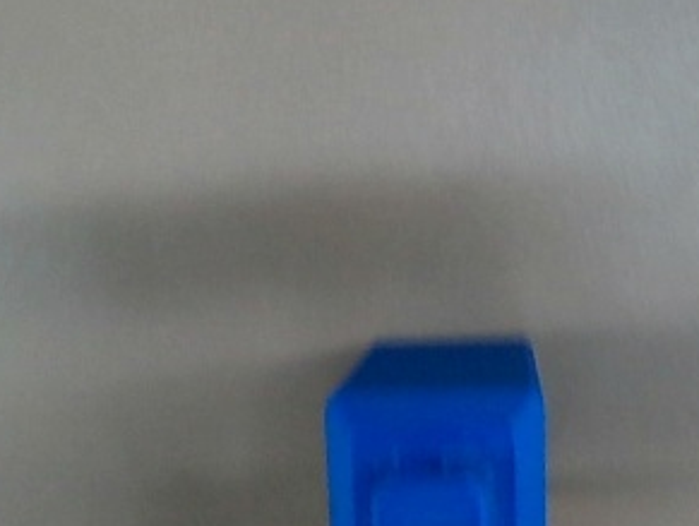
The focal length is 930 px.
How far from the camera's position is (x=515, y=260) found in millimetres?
248

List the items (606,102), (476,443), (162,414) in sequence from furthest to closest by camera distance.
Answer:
(162,414)
(606,102)
(476,443)

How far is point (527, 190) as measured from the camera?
0.25 metres

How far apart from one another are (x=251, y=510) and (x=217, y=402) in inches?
1.26

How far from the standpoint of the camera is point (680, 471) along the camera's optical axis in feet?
0.80

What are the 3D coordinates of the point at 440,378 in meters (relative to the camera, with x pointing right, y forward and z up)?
(0.020, 0.202, -0.025)

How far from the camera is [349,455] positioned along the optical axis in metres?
0.18

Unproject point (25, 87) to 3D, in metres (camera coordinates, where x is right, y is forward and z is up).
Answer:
(-0.086, 0.267, 0.047)

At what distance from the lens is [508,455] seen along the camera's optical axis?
17.8cm

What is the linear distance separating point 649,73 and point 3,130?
6.89 inches

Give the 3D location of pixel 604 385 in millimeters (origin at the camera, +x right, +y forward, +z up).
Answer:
(69, 245, -33)

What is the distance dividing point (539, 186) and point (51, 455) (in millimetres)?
156

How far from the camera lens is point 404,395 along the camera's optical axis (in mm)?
186

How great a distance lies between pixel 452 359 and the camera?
0.23 metres

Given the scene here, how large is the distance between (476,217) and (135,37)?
103 mm

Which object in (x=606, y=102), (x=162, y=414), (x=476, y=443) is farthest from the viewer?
(x=162, y=414)

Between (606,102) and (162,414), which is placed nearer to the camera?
(606,102)

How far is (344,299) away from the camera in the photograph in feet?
0.84

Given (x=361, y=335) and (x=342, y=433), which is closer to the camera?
(x=342, y=433)

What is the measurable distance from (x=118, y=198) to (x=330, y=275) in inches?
2.41

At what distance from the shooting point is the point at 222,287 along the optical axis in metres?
0.26

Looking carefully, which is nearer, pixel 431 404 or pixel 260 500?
pixel 431 404

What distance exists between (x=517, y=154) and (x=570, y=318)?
0.05m
